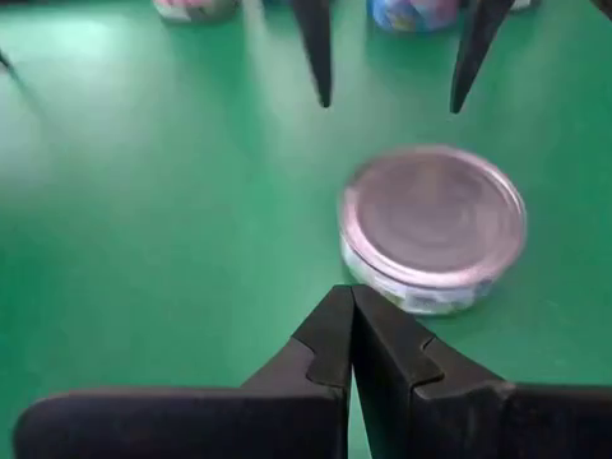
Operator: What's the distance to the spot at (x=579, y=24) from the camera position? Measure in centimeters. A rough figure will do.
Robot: 34 centimeters.
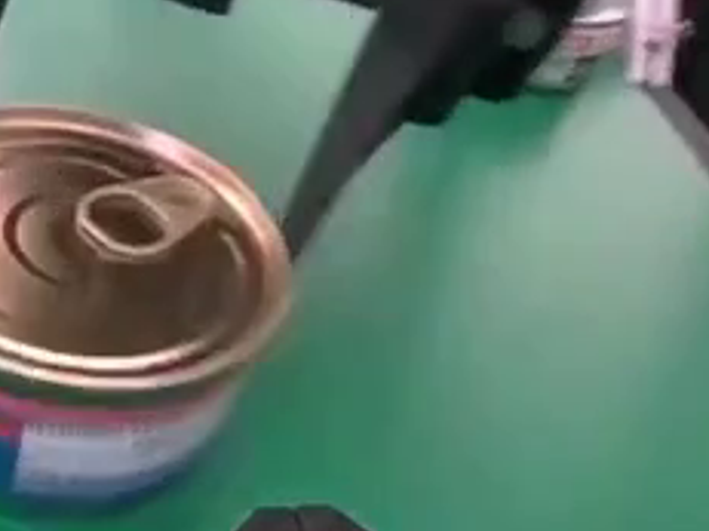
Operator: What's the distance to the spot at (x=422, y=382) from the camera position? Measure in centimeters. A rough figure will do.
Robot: 27 centimeters.
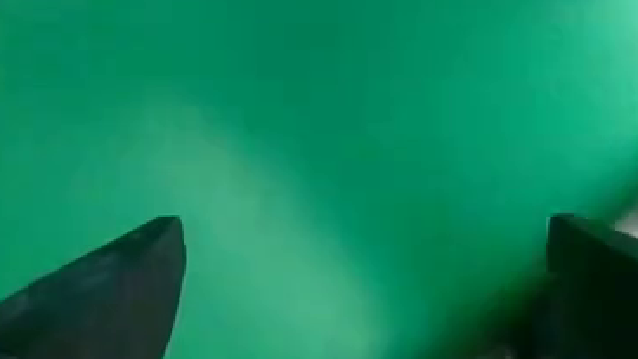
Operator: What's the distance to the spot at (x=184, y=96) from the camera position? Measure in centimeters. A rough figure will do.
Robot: 22 centimeters.
